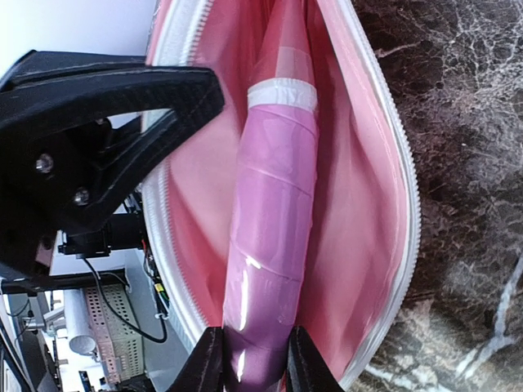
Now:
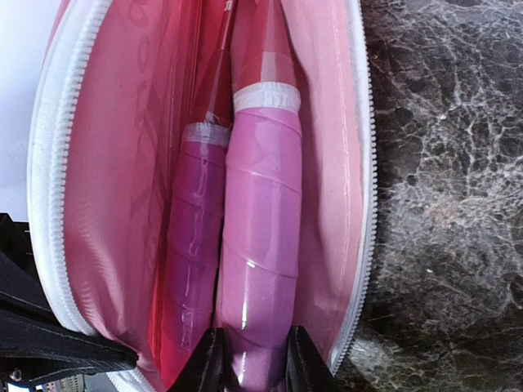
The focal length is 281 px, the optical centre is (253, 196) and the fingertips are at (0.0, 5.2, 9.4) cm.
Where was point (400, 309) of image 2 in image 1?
[449, 177]
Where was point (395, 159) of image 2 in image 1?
[426, 74]
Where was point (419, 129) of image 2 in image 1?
[438, 52]
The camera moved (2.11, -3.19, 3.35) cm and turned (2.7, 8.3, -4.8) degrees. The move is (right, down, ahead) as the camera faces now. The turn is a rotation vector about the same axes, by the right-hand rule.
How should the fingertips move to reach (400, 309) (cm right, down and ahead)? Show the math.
Same point in image 1: (449, 177)
Lens distortion: too large to triangulate
Depth by eye: about 7.5 cm
Right of the camera: about 4.6 cm
Down from the camera: about 3.5 cm
From the fingertips = (right, down, depth) - fingertips = (4.6, 3.5, 7.5) - (0.0, 5.2, 9.4) = (4.6, -1.7, -1.9) cm
Between the fingers? no
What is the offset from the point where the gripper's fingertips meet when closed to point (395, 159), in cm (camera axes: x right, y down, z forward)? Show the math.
Same point in image 1: (426, 74)
Lens distortion: too large to triangulate
Depth by eye: about 8.0 cm
Right of the camera: about 4.4 cm
Down from the camera: about -1.2 cm
From the fingertips = (right, down, depth) - fingertips = (4.4, -1.2, 8.0) - (0.0, 5.2, 9.4) = (4.4, -6.4, -1.4) cm
Between the fingers? no
